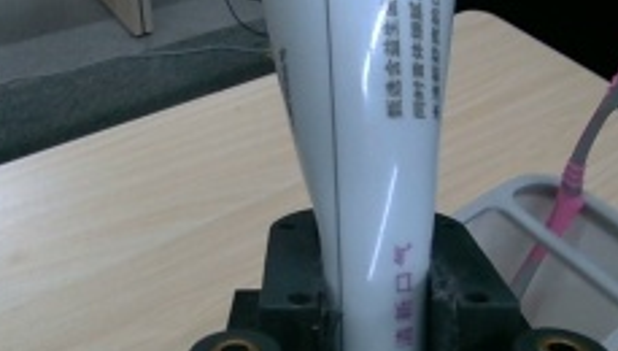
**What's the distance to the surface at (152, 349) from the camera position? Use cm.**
30.7 cm.

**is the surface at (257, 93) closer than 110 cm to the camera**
Yes.

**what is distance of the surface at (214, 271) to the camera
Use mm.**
348 mm.

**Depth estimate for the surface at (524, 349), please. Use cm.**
6.8 cm.

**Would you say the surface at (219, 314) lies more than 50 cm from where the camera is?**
No.

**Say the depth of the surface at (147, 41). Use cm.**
170.7 cm.

